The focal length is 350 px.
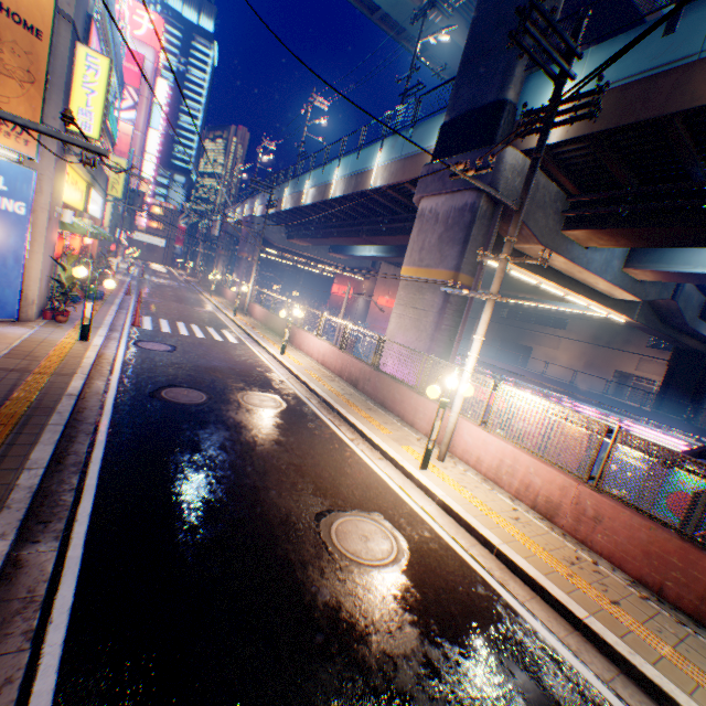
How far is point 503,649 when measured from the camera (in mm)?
4141

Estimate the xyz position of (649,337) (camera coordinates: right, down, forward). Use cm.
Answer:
(3545, -191, 4225)

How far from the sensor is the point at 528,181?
7.73 meters

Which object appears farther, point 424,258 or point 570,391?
point 570,391

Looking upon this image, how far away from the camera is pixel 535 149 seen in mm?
7676

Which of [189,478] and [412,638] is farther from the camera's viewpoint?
[189,478]

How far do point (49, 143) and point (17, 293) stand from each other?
4.45 meters

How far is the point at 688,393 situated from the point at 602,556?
3334 centimetres

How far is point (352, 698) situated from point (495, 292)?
741 cm

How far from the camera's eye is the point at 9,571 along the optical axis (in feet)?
11.5

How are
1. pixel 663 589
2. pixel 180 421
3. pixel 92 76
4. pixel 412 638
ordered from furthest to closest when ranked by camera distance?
pixel 92 76 > pixel 180 421 > pixel 663 589 > pixel 412 638

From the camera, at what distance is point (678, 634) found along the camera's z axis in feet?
15.9

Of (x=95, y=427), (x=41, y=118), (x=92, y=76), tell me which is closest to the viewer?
(x=95, y=427)

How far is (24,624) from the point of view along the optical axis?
3092 mm

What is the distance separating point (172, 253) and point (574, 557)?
8680 centimetres

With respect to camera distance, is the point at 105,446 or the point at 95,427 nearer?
the point at 105,446

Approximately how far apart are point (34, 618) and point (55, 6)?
46.0ft

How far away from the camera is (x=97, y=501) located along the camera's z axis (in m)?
4.75

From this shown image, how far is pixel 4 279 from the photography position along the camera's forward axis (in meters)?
9.98

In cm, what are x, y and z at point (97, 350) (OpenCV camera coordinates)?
(-732, -8, 1012)

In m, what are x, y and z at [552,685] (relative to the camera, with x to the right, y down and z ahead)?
(2.17, 3.63, 3.85)

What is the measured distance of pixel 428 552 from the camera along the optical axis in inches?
217

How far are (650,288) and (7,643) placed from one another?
24.7 m
